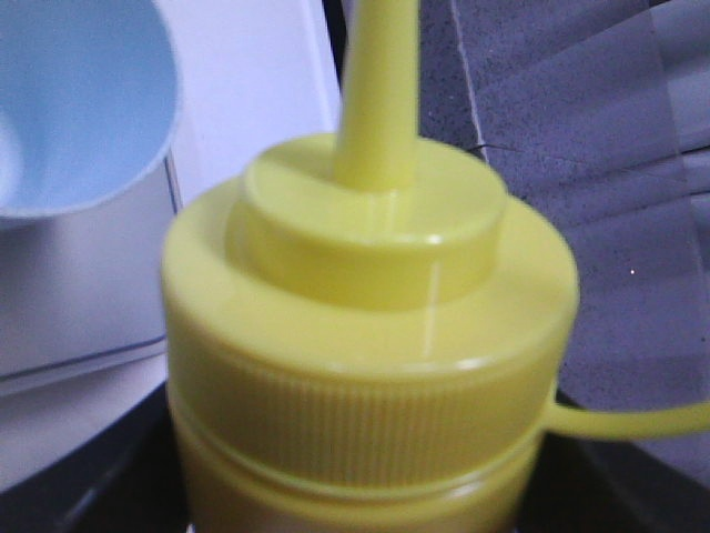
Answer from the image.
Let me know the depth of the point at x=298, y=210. 0.067 meters
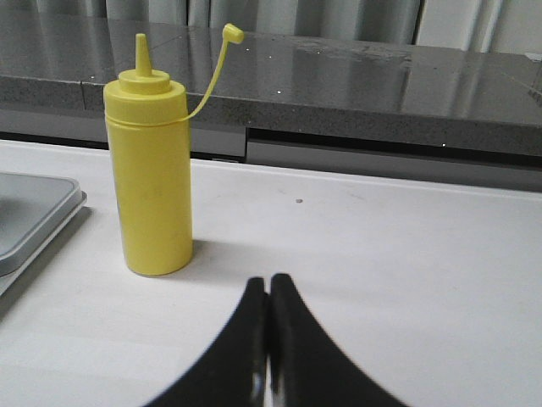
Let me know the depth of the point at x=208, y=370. 0.071 meters
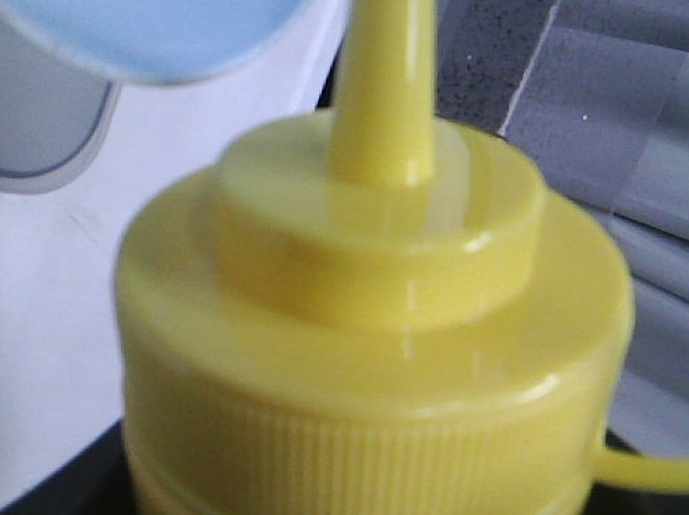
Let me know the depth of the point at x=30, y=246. 0.233 meters
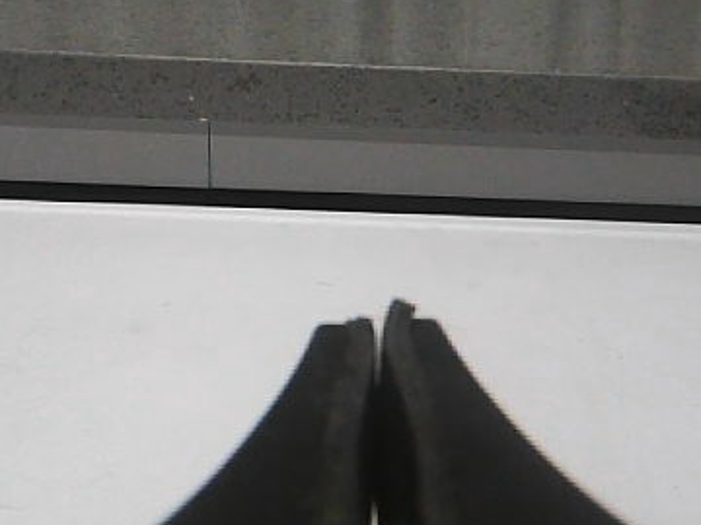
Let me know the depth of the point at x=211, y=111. 0.558 meters
